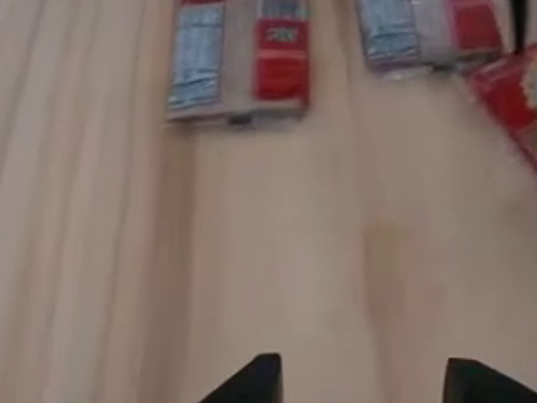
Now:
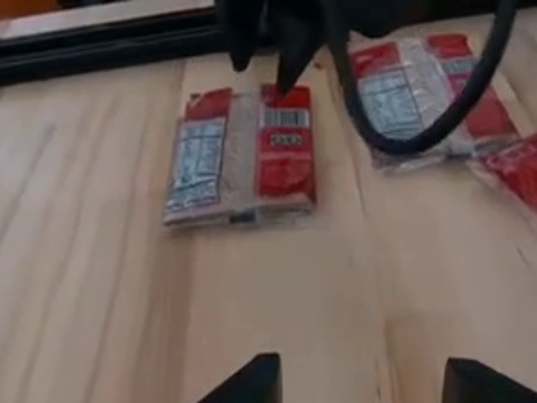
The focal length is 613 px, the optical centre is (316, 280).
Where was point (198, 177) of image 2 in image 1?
[199, 74]
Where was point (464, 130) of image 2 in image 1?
[452, 39]
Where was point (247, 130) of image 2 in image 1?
[245, 21]
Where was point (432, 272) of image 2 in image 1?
[408, 186]
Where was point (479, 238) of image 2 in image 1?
[453, 155]
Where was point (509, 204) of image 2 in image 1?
[484, 122]
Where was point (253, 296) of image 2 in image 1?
[250, 199]
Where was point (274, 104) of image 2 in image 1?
out of view
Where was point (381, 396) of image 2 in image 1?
[355, 298]
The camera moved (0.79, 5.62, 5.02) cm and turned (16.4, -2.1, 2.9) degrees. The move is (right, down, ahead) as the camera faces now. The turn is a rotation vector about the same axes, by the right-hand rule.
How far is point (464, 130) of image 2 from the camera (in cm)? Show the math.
Match in image 1: (452, 39)
Lens distortion: small
With the camera's turn undone = (452, 39) rotated by (-16.4, 2.1, -2.9) degrees = (458, 218)
Shift in y = 218 - 130 = 88 px
Pixels from centre = 218 - 280 = -62 px
Depth = (focal length * move down - pixels from centre * move ahead) / shift = (613 * 5.62 - (-62) * 5.02) / 88 = (3445.06 - (-311.24)) / 88 = 3756.3 / 88 = 42.7 cm
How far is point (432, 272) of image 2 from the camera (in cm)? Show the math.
Match in image 1: (408, 186)
Lens distortion: small
With the camera's turn undone = (408, 186) rotated by (-16.4, 2.1, -2.9) degrees = (430, 357)
Shift in y = 357 - 272 = 85 px
Pixels from centre = 357 - 280 = 77 px
Depth = (focal length * move down - pixels from centre * move ahead) / shift = (613 * 5.62 - 77 * 5.02) / 85 = (3445.06 - 386.54) / 85 = 3058.52 / 85 = 36.0 cm
